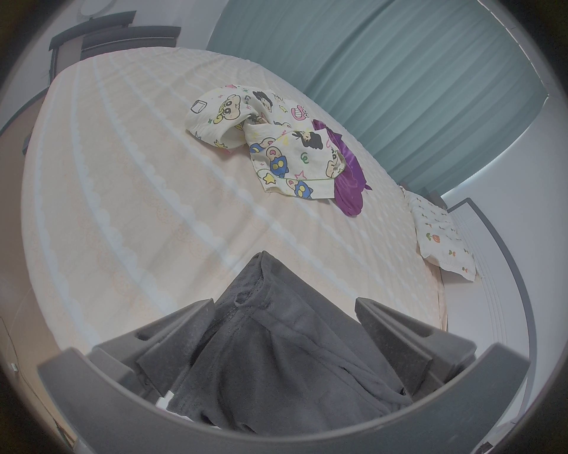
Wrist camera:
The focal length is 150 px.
**Question:** If I'm looking through this camera, how far away is point <359, 127>?
**Answer:** 45.2 in

**Question:** I need to know which of point <195, 220> and point <240, 229> is farther from the camera.
**Answer:** point <240, 229>

**Question:** How far is point <147, 221> from where the picture was taken?
**Answer:** 5.1 in

**Question:** distance from camera to point <290, 164>?
**Answer:** 10.4 in

**Question:** Is the camera more than 45 in away from point <373, 164>?
**Answer:** no

**Question:** depth from camera for point <153, 289>
**Answer:** 4.2 in

**Question:** I'm wondering how far point <290, 164> is from point <195, 220>.
**Answer:** 7.3 in

